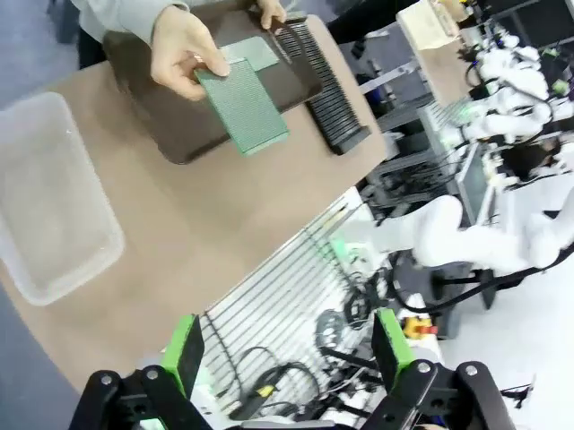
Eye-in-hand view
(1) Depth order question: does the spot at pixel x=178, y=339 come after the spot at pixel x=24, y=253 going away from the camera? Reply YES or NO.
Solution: NO.
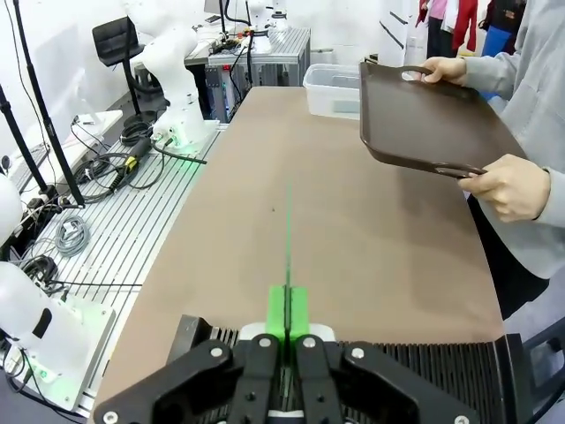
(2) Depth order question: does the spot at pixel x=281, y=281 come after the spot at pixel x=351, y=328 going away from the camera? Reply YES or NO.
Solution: YES.
